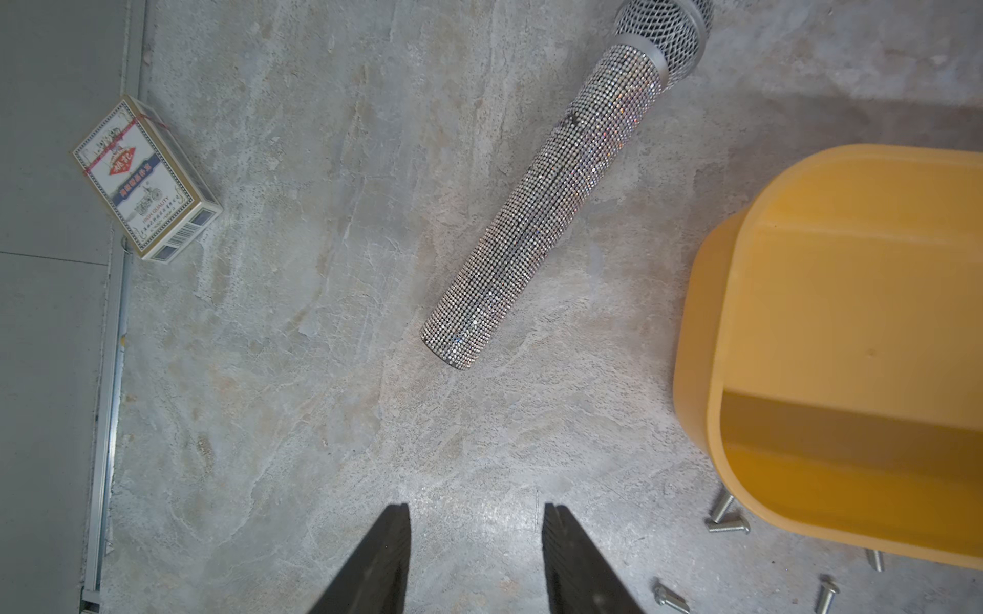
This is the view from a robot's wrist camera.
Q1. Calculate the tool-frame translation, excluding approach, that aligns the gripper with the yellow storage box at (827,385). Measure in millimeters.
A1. right: 210 millimeters, then down: 37 millimeters

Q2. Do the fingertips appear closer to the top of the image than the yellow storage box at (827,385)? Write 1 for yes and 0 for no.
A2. 0

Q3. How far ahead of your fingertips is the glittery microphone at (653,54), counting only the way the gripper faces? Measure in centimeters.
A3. 14.9 centimeters

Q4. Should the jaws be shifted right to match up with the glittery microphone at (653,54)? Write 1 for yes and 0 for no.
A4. 1

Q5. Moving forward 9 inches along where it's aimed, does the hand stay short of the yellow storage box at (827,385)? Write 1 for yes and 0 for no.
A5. 0

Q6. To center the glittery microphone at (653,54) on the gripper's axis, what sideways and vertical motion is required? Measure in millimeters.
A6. right: 88 millimeters, then up: 122 millimeters

